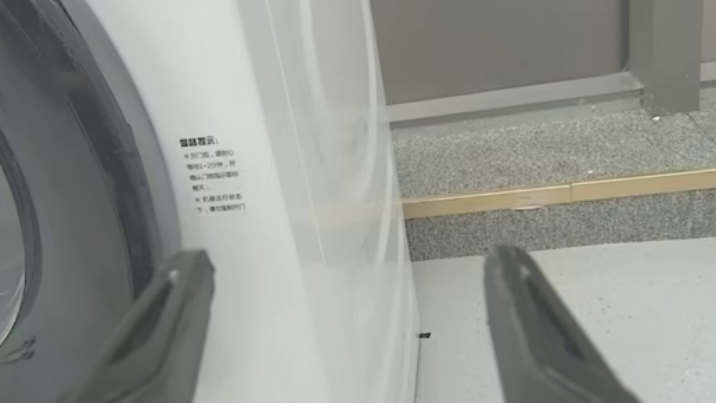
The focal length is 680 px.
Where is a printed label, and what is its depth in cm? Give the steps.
Location: (215, 176)
Opposite edges: (205, 134), (222, 212)
Apparent size = sqrt((222 - 205)**2 + (212 - 134)**2) = 80 px
Physical size ~ 4.8 cm
Distance from the camera = focal length * physical size / apparent size = 680 * 4.8 / 80 = 40.8 cm
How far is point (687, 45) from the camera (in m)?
1.196
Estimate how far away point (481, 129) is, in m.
1.326
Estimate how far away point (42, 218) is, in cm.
38.5
